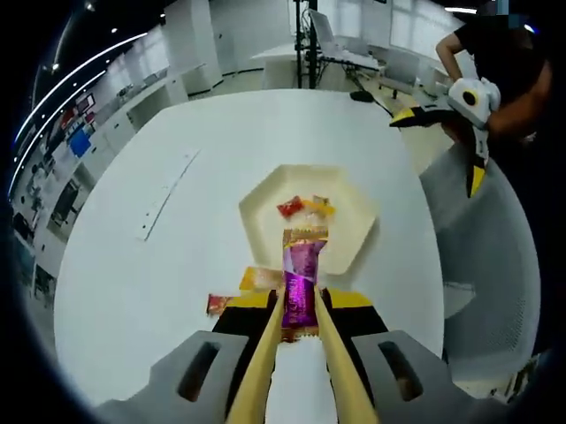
(1) Out of the cream hexagonal plate seen at <354, 253> and the white strip seen at <165, 194>, which is closer in? Format: JSON
Solution: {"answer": "cream hexagonal plate"}
(2) Distance of the purple wrapped snack seen at <299, 287> from the lens? (Unit: inches) Format: JSON
Solution: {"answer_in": 4.9}
(3) Tell me: pixel <160, 95> or pixel <181, 248>, which is nearer the camera? Format: JSON
Solution: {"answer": "pixel <181, 248>"}
(4) Report the point-to-point distance between pixel <398, 185> and the cream hexagonal plate seen at <354, 253>. (Unit: inches) Format: JSON
Solution: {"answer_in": 7.8}
(5) Estimate depth: pixel <264, 273>. (Unit: inches) Format: JSON
Solution: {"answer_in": 9.4}
(6) Compared to pixel <398, 185>, how much farther from the lens is pixel <287, 65>? (Unit: inches) Format: JSON
Solution: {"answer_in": 49.6}
